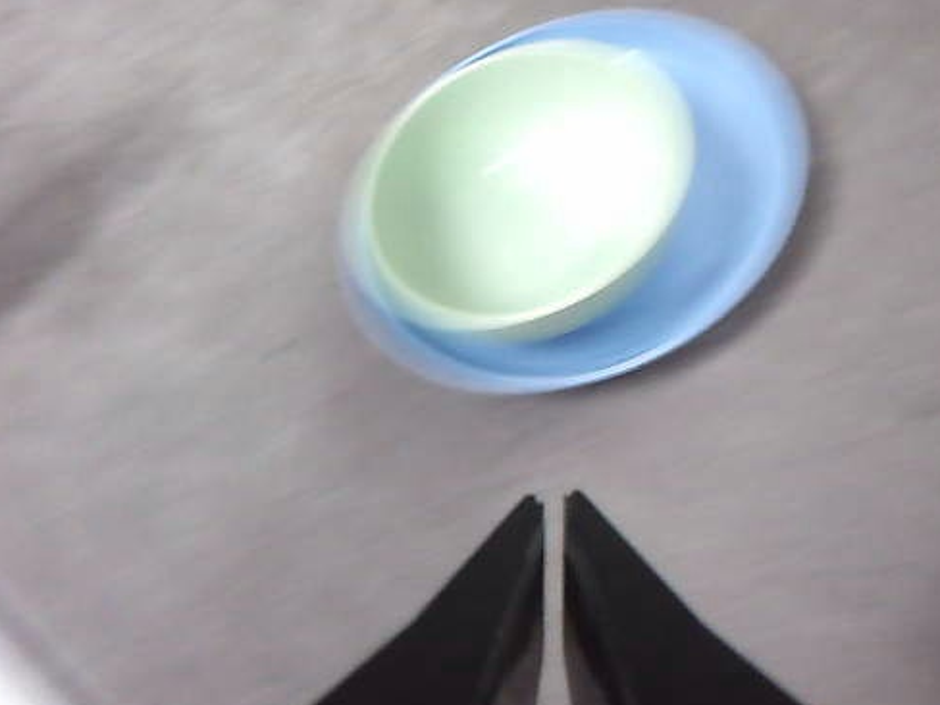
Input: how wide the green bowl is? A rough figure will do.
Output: About 14 cm across.
